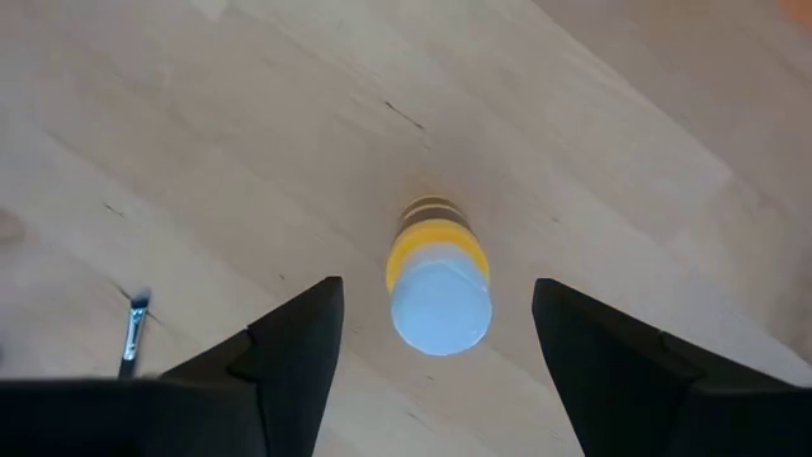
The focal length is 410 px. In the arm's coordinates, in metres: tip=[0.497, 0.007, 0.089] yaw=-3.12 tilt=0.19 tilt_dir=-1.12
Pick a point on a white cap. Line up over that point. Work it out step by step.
White cap: pixel (438, 286)
Going straight down, the gripper lands at: (443, 295)
Offset right in the image ≈ -0.001 m
Offset up in the image ≈ 0.003 m
Image right, in the arm's axes = (cos(yaw), sin(yaw)) = (cos(-3.12), sin(-3.12)) = (-1.000, -0.022)
Image up, in the arm's axes = (-sin(yaw), cos(yaw)) = (0.022, -1.000)
Move = offset right × image right + offset up × image up = -0.001 × (-1.000, -0.022) + 0.003 × (0.022, -1.000) = (0.001, -0.003) m
New position = tip + move = (0.497, 0.007) + (0.001, -0.003) = (0.498, 0.004) m
Distance to move = √(0.001² + (-0.003)²) = 0.003 m
Lined up to begin with (within 0.02 m)? 0.003 < 0.02, so yes
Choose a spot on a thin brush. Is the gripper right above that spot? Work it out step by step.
Thin brush: pixel (133, 329)
Going straight down, the gripper lands at: (443, 295)
Offset right in the image ≈ -0.163 m
Offset up in the image ≈ -0.059 m
Image right, in the arm's axes = (cos(yaw), sin(yaw)) = (cos(-3.12), sin(-3.12)) = (-1.000, -0.022)
Image up, in the arm's axes = (-sin(yaw), cos(yaw)) = (0.022, -1.000)
Move = offset right × image right + offset up × image up = -0.163 × (-1.000, -0.022) + (-0.059) × (0.022, -1.000) = (0.162, 0.063) m
New position = tip + move = (0.497, 0.007) + (0.162, 0.063) = (0.659, 0.070) m
Distance to move = √(0.162² + 0.063²) = 0.174 m
Lined up (within 0.02 m)? 0.174 ≥ 0.02, so no
